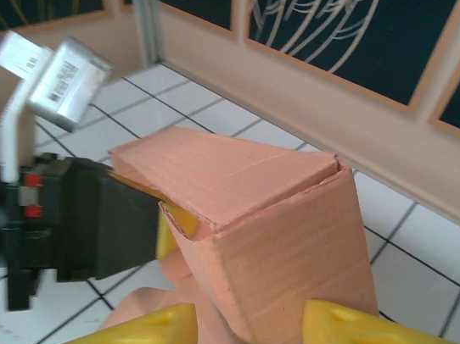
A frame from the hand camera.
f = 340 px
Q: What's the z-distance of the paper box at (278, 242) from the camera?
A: 0.08 metres.
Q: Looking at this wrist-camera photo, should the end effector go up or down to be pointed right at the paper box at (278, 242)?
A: Up.
